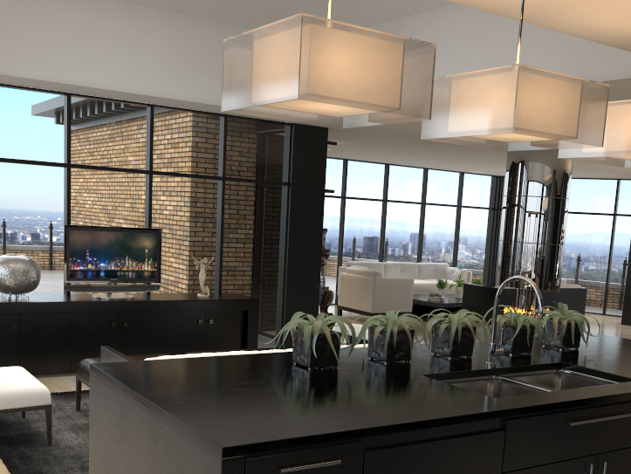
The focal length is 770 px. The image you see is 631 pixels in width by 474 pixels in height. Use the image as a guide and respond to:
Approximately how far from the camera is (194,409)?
7.79 feet

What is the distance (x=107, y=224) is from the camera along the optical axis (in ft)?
27.3

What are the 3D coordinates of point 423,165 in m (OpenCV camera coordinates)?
(2.09, -1.36, 15.05)

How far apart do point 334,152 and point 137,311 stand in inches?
249

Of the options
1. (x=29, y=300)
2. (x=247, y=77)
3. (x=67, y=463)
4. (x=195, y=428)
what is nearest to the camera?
(x=195, y=428)

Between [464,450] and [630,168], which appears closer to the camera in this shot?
[464,450]

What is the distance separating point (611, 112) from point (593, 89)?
0.52 meters

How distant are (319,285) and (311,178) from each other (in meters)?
1.31

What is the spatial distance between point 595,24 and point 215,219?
222 inches

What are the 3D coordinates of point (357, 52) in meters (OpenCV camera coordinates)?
(0.14, -0.59, 2.57)

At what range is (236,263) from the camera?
30.0 ft

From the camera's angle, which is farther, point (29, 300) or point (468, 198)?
point (468, 198)

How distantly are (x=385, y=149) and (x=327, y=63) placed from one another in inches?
383

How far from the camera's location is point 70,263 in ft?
25.1

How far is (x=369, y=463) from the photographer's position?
2.27 metres

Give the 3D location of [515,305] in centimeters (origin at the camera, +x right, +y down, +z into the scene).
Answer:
(266, 91, 1013)

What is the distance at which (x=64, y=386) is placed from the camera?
7.05 m

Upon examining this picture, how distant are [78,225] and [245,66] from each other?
17.6 ft

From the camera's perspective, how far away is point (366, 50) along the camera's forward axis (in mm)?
2588

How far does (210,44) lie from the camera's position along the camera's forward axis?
8.16m

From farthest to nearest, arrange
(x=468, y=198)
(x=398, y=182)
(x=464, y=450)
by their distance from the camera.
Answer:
(x=468, y=198), (x=398, y=182), (x=464, y=450)

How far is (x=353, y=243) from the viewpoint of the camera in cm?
1490
